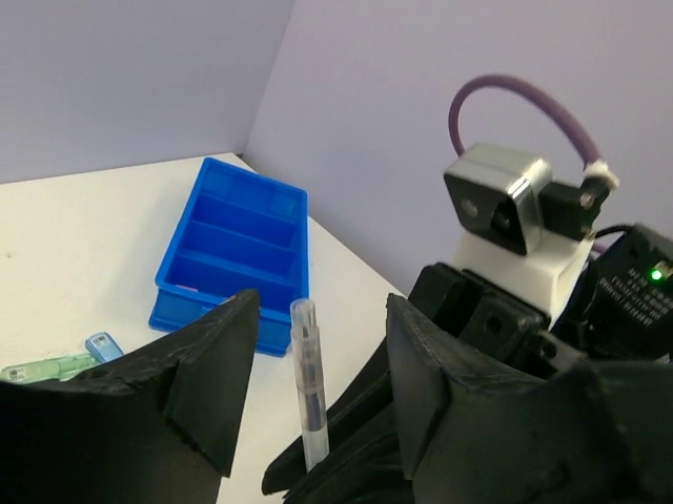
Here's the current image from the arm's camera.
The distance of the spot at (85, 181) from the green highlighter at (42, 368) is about 37.2 cm.
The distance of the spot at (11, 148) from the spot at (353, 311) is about 57.7 cm.
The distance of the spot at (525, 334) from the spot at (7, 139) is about 70.1 cm.
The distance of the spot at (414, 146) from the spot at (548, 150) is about 22.9 cm.
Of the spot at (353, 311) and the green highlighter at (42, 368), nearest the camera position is the green highlighter at (42, 368).
